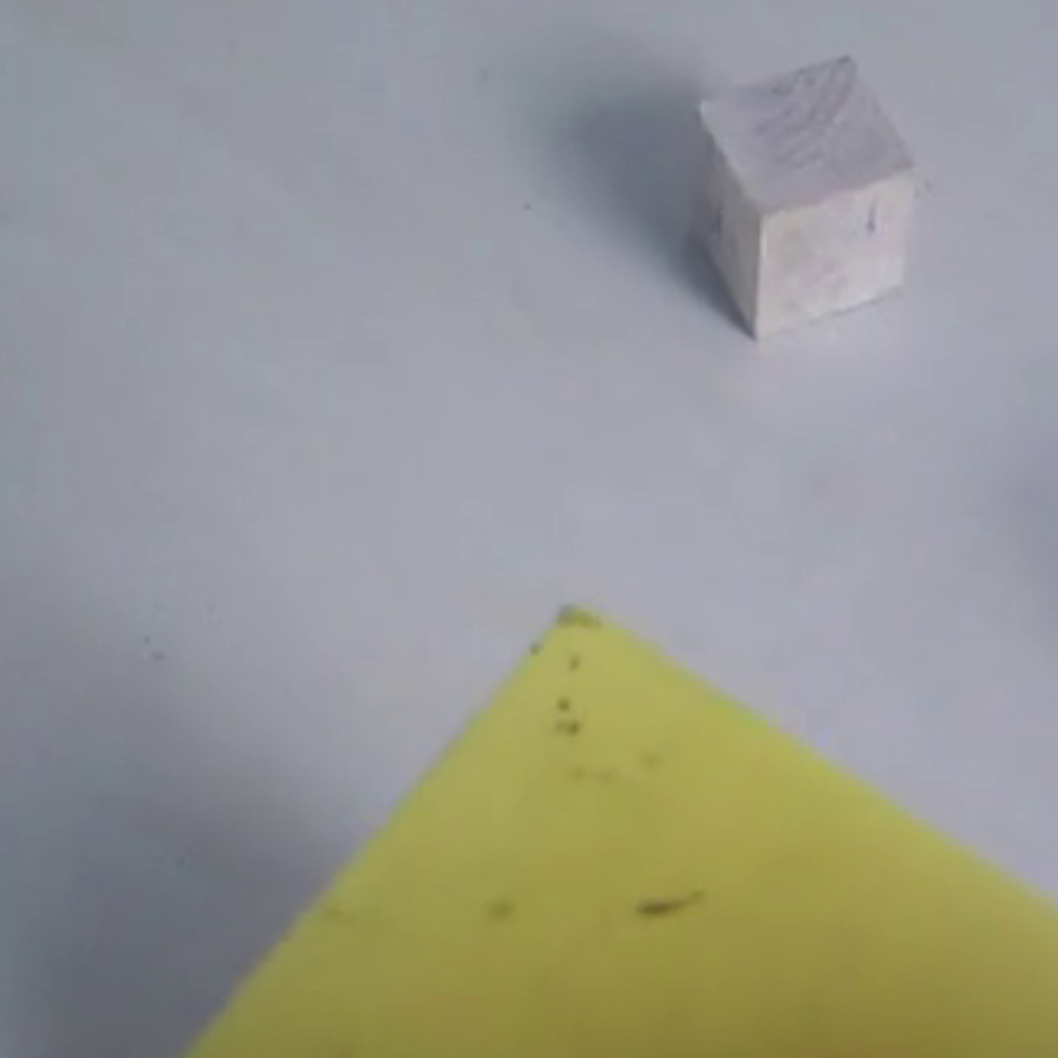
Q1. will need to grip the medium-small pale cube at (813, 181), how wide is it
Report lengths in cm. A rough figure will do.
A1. 5 cm

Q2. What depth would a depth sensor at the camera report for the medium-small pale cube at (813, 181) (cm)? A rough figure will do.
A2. 36 cm

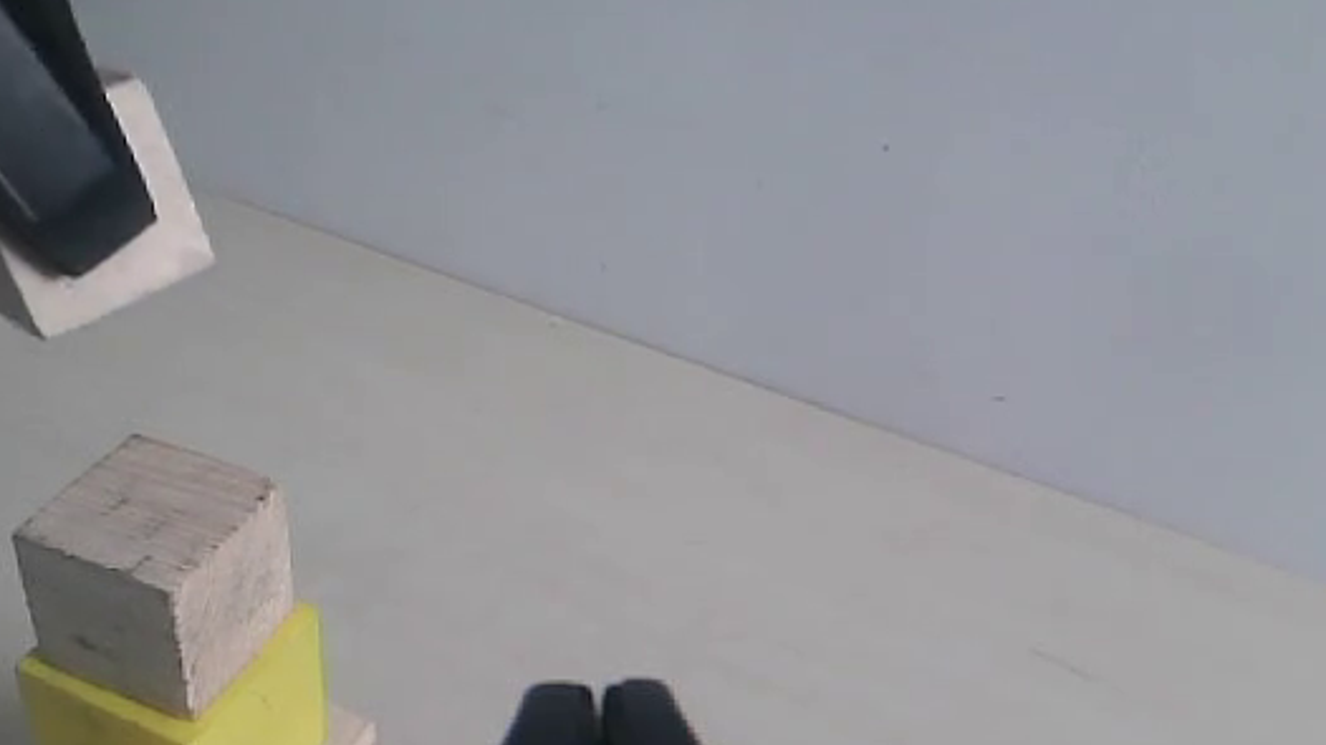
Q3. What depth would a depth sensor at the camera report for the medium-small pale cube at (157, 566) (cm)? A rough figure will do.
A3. 31 cm

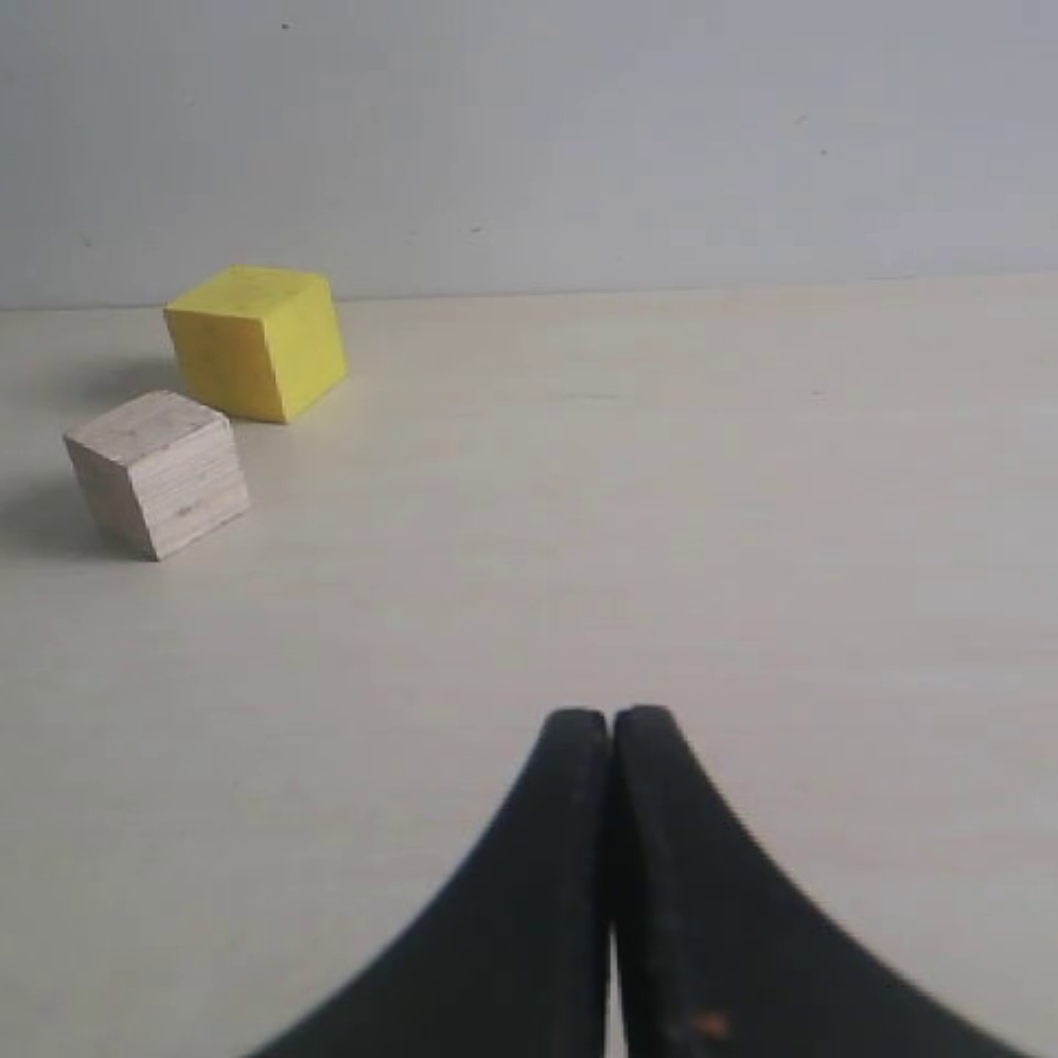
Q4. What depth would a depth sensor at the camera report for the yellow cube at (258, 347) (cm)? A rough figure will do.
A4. 55 cm

